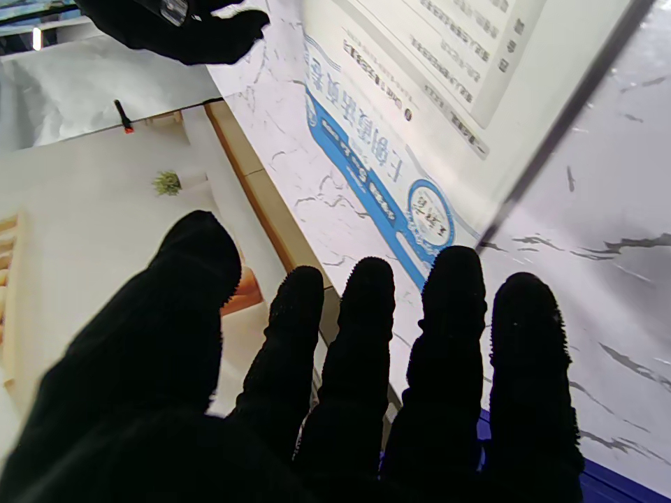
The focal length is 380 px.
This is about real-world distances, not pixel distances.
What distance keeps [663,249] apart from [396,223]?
0.546ft

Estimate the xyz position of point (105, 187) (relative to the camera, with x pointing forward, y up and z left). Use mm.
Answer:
(946, 155, 560)

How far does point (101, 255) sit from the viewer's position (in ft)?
2.634

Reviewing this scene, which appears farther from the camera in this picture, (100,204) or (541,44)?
(100,204)

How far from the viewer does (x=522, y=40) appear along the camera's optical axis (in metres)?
0.128

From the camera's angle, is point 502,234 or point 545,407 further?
point 502,234

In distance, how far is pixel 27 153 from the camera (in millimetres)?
1036

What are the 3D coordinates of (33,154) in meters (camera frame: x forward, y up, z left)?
(1.036, 0.258, 0.808)

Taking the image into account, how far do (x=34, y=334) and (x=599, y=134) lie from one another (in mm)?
858

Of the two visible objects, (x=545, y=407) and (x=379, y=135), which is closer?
(x=545, y=407)

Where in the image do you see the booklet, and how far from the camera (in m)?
(400,104), 0.209 m

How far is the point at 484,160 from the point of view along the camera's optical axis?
0.165 metres

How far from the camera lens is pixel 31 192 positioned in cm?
94.5

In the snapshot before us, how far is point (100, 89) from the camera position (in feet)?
7.072

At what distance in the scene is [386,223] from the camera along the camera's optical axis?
0.924 ft

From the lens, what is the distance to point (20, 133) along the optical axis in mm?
2027

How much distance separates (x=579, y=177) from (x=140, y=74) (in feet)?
8.403

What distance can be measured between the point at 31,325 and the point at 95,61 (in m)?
2.295
